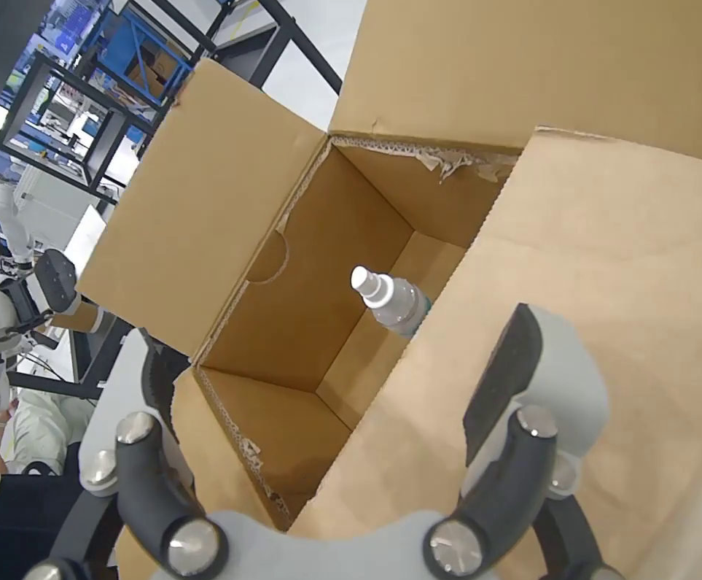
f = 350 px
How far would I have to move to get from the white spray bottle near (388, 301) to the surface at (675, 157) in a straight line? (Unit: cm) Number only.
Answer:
16.1
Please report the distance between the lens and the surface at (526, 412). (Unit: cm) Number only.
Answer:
7.6
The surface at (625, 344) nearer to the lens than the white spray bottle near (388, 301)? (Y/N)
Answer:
Y
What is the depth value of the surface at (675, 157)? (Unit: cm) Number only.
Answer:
12.4
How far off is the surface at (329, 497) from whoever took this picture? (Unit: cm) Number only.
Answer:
15.9
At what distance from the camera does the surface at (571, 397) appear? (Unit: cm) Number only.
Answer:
7.8
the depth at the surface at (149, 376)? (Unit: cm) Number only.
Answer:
9.0
